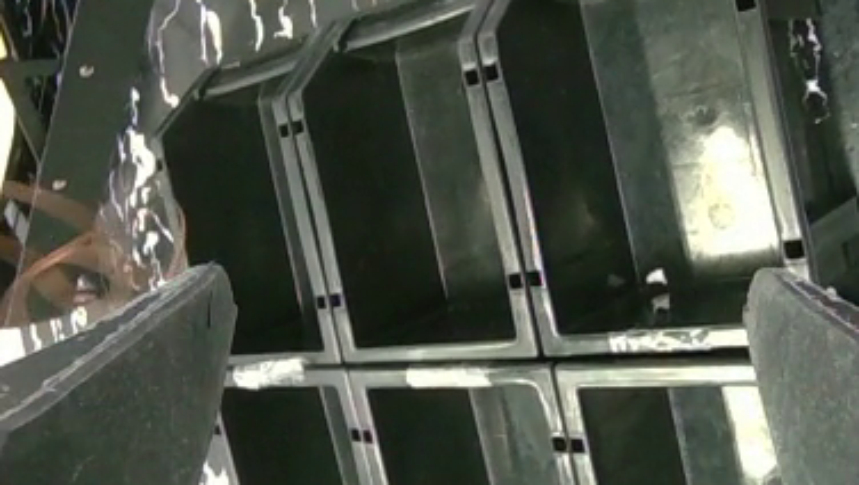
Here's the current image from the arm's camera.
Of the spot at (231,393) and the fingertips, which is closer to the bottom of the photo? The spot at (231,393) is closer to the bottom edge than the fingertips.
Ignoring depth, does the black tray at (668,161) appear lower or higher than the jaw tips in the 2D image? The black tray at (668,161) is higher in the 2D image.
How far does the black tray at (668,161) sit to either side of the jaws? Looks like 8.2cm right.
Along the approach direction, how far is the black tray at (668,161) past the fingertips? Something like 19.3cm.
